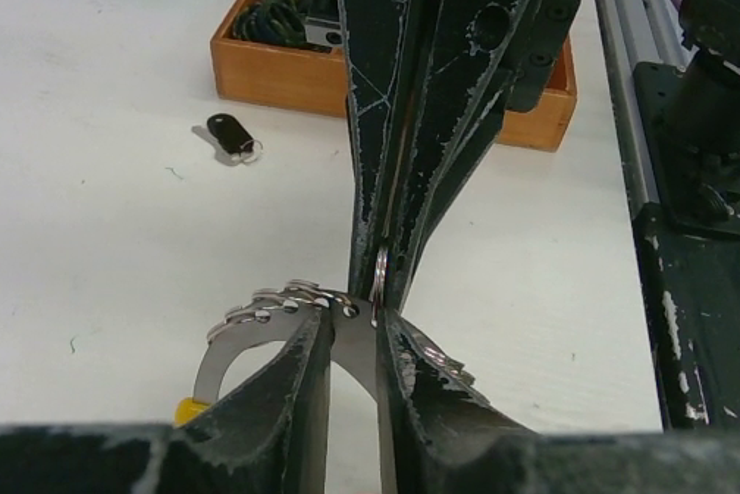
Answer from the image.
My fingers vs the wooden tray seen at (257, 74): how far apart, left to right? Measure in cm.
left by 6.9 centimeters
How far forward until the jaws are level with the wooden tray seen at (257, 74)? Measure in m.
0.280 meters
